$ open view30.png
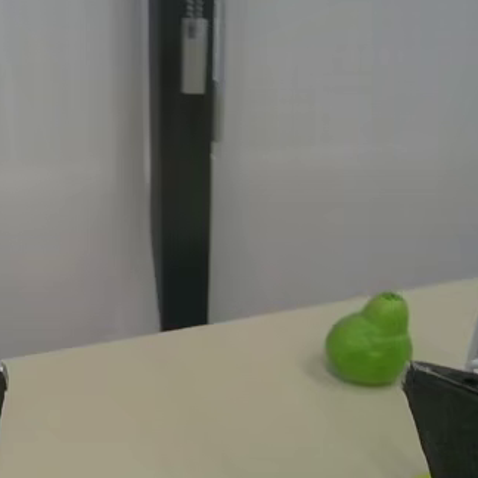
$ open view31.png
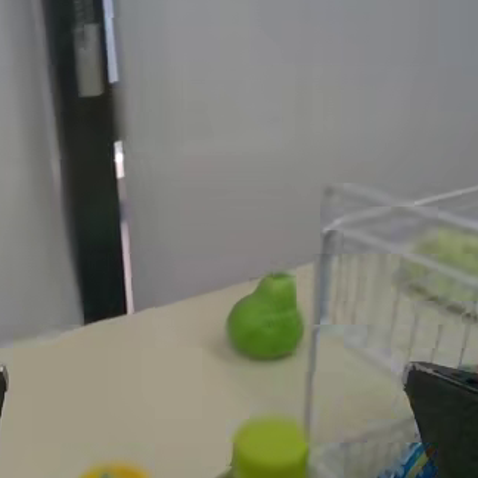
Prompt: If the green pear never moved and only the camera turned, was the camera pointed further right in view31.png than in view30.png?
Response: yes

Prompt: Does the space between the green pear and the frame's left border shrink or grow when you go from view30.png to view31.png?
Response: shrink

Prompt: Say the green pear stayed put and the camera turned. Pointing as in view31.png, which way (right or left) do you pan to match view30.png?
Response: left

